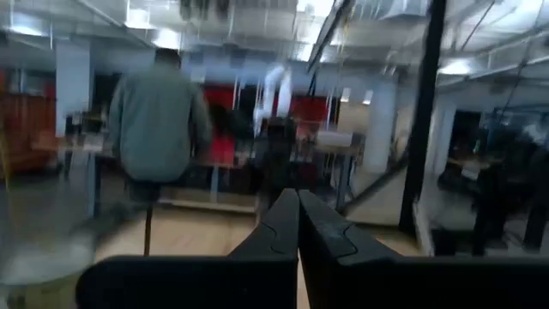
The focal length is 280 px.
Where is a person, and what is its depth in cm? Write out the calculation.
Position in the image: (159, 120)
Opposite edges: (138, 73), (179, 178)
Size in the image = √((179 − 138)² + (178 − 73)²) = 113 px
Actual size ≈ 75.6 cm
Depth = focal length × actual size / size in the image = 280 × 75.6 / 113 = 187.3 cm
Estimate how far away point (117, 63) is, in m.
4.450
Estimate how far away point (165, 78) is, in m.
1.832
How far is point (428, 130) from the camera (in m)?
0.727
